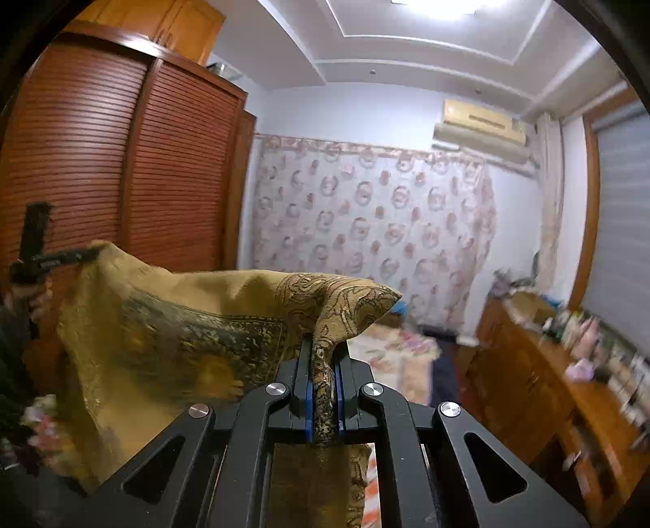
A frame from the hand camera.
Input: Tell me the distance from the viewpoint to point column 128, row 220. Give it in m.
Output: 0.79
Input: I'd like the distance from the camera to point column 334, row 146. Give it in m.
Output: 2.08
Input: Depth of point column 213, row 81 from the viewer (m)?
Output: 0.92
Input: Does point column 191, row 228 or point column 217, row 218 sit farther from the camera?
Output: point column 217, row 218
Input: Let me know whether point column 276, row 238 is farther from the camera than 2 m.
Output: yes
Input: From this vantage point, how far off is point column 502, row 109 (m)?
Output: 1.48
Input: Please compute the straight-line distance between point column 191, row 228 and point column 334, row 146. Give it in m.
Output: 1.52
